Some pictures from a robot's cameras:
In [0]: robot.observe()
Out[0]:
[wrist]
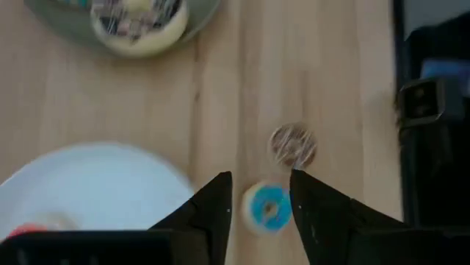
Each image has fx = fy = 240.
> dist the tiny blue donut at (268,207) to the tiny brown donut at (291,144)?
7.2 cm
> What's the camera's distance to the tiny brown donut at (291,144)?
26.2 cm
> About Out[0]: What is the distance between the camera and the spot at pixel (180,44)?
26.5 cm
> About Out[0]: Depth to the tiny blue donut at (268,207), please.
24.3 cm
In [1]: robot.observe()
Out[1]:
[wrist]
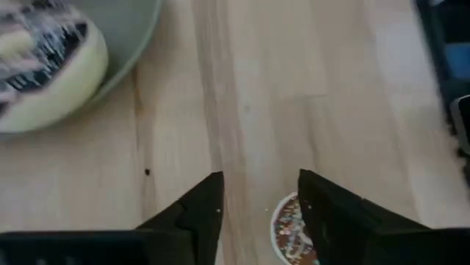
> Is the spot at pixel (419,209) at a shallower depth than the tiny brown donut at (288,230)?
no
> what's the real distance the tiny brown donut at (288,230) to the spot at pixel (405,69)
18.0 cm
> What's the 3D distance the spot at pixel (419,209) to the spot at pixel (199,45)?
22.4 cm
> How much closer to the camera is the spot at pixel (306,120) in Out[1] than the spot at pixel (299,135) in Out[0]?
7.2 cm
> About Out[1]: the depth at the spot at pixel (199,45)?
19.9 cm
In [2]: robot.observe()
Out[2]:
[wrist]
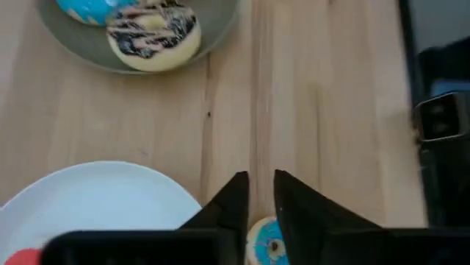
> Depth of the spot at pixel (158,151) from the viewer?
24.6 cm
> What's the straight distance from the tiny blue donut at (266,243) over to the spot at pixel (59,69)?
28.3 cm
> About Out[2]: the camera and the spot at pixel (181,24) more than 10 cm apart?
yes
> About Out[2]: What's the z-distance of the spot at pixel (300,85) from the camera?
28.5 cm
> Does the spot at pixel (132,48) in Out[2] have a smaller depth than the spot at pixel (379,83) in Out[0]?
yes
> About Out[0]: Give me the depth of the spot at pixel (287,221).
24.8 cm
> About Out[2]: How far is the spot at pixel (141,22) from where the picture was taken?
23.1 cm
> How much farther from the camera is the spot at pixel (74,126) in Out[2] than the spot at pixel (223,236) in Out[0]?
16.1 cm
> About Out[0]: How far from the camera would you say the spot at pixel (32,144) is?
23.1 cm
